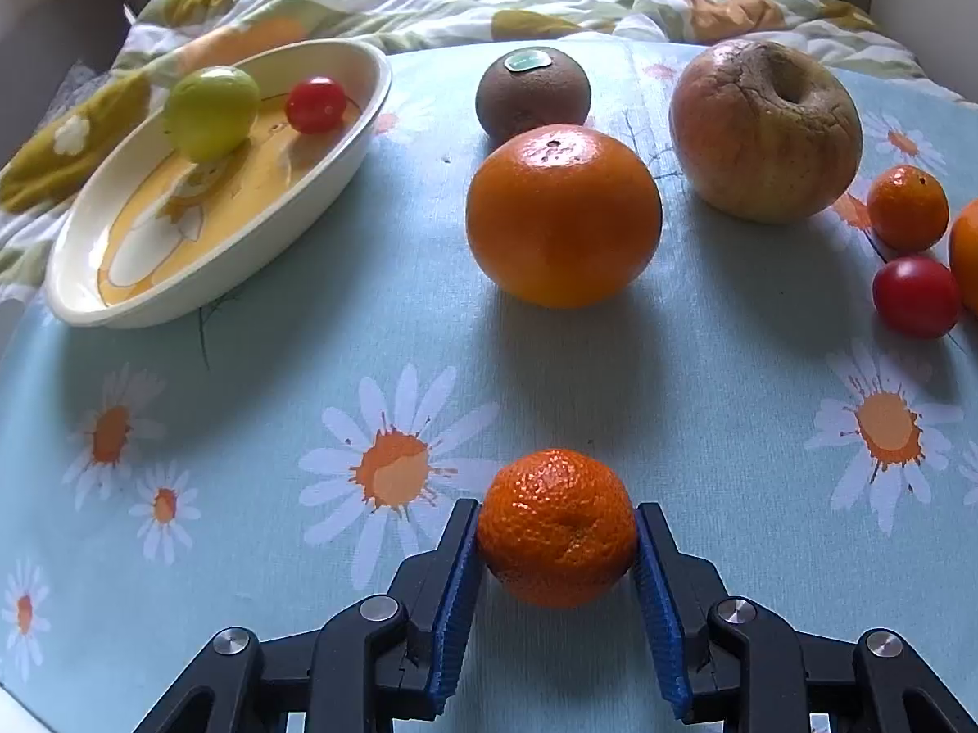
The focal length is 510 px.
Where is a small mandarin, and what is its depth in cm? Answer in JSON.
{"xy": [557, 529], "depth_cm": 9.9}
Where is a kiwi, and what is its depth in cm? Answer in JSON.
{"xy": [532, 95], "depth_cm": 17.5}
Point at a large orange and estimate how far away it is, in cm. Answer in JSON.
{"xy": [563, 218], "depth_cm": 12.3}
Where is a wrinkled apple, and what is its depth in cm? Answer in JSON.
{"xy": [764, 132], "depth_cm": 13.2}
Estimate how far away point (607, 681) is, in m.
0.11
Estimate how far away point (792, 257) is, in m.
0.17
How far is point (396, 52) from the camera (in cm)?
56.1
